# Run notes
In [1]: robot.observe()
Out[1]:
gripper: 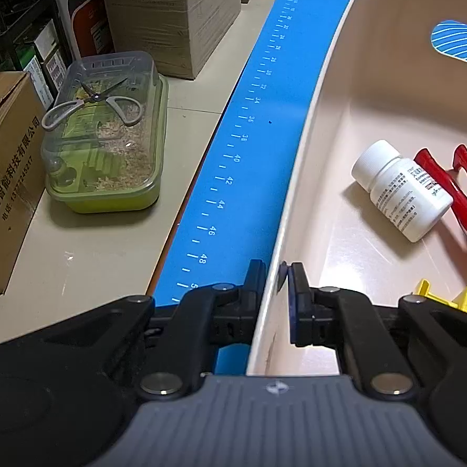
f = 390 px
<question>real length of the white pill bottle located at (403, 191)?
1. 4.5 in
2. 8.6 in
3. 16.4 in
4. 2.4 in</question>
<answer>4.</answer>
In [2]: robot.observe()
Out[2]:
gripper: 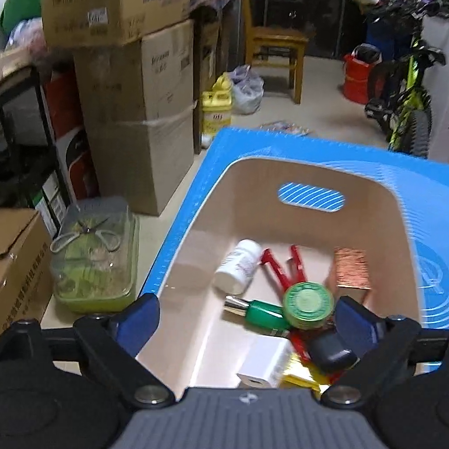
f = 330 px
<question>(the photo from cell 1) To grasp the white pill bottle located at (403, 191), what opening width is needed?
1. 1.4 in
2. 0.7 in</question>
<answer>1.</answer>
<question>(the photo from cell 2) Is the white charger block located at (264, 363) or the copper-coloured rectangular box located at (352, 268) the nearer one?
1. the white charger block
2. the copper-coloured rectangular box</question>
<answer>1.</answer>
